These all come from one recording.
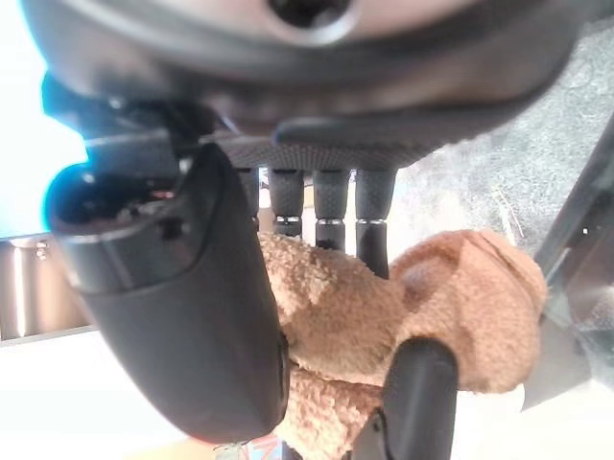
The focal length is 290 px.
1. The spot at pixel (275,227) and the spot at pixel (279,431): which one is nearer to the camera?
the spot at pixel (279,431)
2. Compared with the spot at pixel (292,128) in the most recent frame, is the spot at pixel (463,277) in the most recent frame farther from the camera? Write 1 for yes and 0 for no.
1
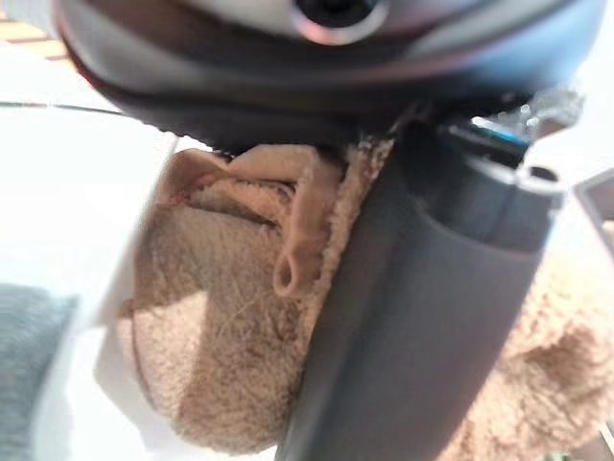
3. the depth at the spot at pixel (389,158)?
61 mm
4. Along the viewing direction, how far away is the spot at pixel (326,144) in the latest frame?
66 mm
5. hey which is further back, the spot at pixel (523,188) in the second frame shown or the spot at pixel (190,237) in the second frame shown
the spot at pixel (190,237) in the second frame shown
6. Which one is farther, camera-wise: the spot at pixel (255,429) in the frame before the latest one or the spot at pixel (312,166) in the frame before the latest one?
the spot at pixel (312,166) in the frame before the latest one
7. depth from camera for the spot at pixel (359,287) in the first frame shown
98 mm
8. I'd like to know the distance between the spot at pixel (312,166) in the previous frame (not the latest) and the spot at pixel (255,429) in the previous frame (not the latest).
84 mm
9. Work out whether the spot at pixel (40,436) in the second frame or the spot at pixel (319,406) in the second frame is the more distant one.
the spot at pixel (40,436) in the second frame
